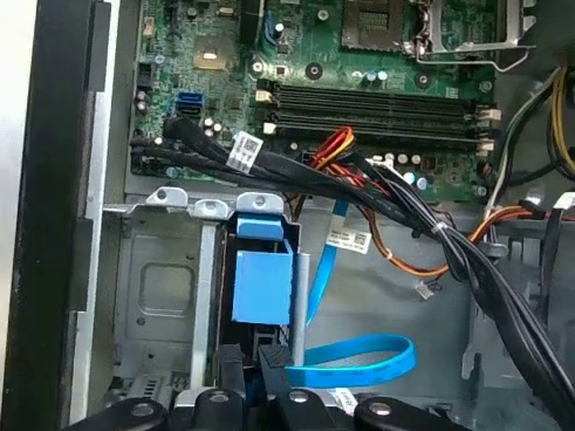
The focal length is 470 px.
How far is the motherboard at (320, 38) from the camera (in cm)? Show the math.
Real size ~ 23.9 cm
Edge pixels: (140, 23), (497, 54)
Size in pixels = sqrt((497 - 140)**2 + (54 - 23)**2) = 358 px
Distance from the camera = focal length * real size / size in pixels = 470 * 23.9 / 358 = 31.4 cm
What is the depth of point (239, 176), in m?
0.251
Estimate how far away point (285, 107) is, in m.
0.307
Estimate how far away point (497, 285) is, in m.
0.228
